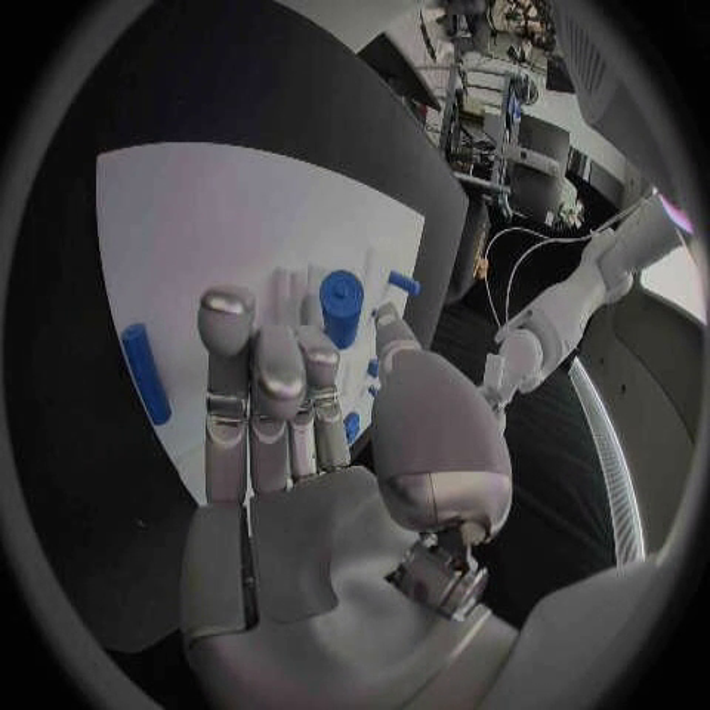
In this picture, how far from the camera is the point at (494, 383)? 10.0 inches or so.
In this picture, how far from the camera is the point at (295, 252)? 5.5 inches or so.
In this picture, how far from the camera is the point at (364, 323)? 9.8 inches or so.
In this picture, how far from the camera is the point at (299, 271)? 5.9 inches or so.
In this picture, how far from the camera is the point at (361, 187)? 6.5 inches or so.
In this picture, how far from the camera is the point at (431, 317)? 22.7 inches or so.
